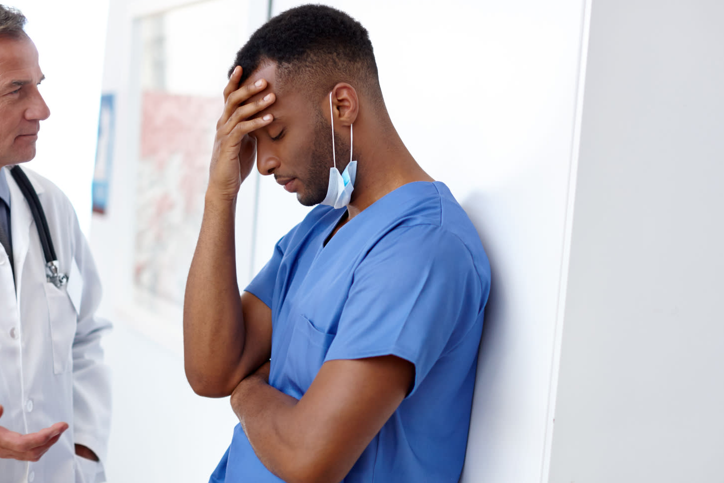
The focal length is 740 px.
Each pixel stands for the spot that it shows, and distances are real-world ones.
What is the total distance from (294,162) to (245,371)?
398mm

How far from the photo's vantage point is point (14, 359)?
59.8 inches

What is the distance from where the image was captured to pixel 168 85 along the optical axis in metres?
2.64

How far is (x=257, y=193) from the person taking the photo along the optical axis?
7.13 ft

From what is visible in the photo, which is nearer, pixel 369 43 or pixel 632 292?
pixel 632 292

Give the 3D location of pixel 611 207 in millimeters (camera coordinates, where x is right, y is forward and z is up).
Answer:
(346, 1010, 46)

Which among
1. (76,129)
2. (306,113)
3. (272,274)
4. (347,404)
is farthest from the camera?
(76,129)

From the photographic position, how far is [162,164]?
2.67 metres

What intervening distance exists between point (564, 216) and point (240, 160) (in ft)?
1.99

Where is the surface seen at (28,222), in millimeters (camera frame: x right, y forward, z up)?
(-718, 1642, 39)

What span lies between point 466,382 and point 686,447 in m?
0.35

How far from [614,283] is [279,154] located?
22.3 inches

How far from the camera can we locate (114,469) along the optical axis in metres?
3.09

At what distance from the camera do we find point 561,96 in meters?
1.03

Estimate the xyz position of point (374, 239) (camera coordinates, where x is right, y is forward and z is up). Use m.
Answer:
(0.02, 1.13, 0.00)

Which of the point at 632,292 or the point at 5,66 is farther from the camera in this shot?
the point at 5,66

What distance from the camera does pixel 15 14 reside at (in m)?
1.61

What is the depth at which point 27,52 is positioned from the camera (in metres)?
1.60

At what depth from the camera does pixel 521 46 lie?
1140mm

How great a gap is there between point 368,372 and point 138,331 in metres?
1.99

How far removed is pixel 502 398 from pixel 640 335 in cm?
24

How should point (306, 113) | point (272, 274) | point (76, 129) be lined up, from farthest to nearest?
point (76, 129) > point (272, 274) > point (306, 113)

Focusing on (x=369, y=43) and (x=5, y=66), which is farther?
(x=5, y=66)
